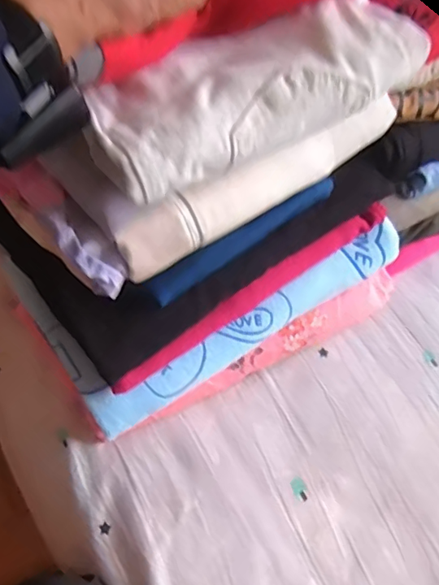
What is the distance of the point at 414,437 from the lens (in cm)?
51.5

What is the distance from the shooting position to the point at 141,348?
1.375 feet

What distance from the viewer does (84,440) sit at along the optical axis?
0.491m

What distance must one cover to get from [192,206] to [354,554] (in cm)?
33.6

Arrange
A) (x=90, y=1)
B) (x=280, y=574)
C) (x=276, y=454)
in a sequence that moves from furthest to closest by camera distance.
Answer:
(x=276, y=454), (x=280, y=574), (x=90, y=1)

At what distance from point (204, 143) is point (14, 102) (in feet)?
0.371

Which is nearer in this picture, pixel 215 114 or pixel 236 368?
pixel 215 114

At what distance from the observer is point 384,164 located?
0.498m

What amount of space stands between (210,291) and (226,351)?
8.0 cm

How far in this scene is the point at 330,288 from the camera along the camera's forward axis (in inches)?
20.67

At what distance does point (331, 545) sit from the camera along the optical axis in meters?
0.463

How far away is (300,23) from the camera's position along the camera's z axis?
0.403 m

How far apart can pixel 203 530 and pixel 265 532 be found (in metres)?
0.055

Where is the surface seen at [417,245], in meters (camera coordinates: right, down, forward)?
(0.227, -0.054, 0.600)

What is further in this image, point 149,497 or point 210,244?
point 149,497

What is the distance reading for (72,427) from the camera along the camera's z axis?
0.494m

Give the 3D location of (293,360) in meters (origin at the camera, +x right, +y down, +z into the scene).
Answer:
(0.077, 0.070, 0.540)

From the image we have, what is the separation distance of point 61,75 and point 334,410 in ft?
1.255

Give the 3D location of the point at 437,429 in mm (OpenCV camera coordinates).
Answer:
(217, 136, 518)

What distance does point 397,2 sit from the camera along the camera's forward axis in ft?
1.594

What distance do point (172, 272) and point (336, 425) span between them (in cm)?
24.2

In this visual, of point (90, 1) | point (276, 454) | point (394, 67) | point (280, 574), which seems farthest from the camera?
point (276, 454)

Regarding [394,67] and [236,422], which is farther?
[236,422]
